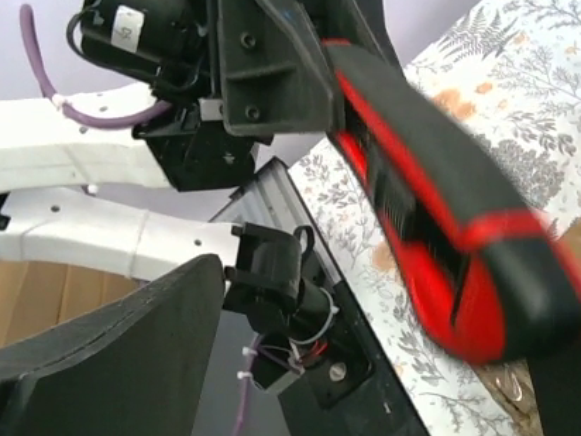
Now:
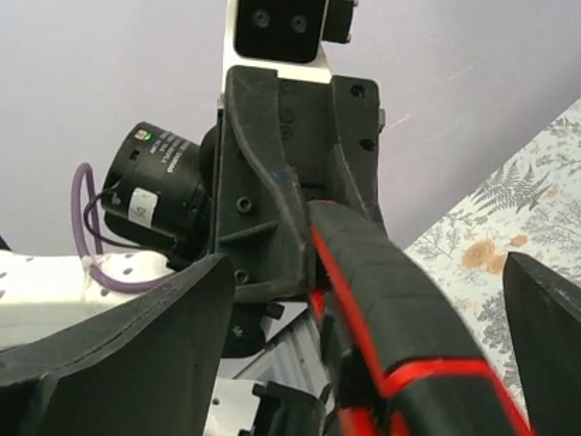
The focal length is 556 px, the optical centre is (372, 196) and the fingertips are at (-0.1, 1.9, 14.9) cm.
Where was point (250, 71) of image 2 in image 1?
out of view
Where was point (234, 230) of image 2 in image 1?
[241, 68]
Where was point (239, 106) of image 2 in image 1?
out of view
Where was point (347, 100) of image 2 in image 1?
out of view
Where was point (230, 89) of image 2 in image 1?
out of view
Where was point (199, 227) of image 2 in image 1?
[189, 52]
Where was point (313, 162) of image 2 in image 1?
out of view
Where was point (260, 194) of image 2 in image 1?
[265, 30]
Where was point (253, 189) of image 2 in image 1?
[256, 24]
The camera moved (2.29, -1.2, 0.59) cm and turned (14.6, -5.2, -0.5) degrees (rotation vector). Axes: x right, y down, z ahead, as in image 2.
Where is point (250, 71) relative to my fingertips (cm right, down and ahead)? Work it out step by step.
Match in image 1: out of view, so can't triangulate
Estimated depth ~ 23.8 cm
Right of the camera = (x - centre x) * depth / focal length = (250 - 372) * 23.8 / 556 = -5.2 cm
Down from the camera = (y - centre y) * depth / focal length = (71 - 196) * 23.8 / 556 = -5.4 cm
Offset = (right, down, depth) - fingertips = (-5.2, -5.4, 23.8) - (-0.1, 1.9, 14.9) = (-5.1, -7.3, 8.9) cm
Between the fingers? no
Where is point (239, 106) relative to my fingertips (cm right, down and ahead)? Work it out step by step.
Match in image 1: out of view, so can't triangulate
Estimated depth ~ 22.7 cm
Right of the camera = (x - centre x) * depth / focal length = (239 - 372) * 22.7 / 556 = -5.4 cm
Down from the camera = (y - centre y) * depth / focal length = (106 - 196) * 22.7 / 556 = -3.7 cm
Offset = (right, down, depth) - fingertips = (-5.4, -3.7, 22.7) - (-0.1, 1.9, 14.9) = (-5.3, -5.6, 7.8) cm
Between the fingers? no
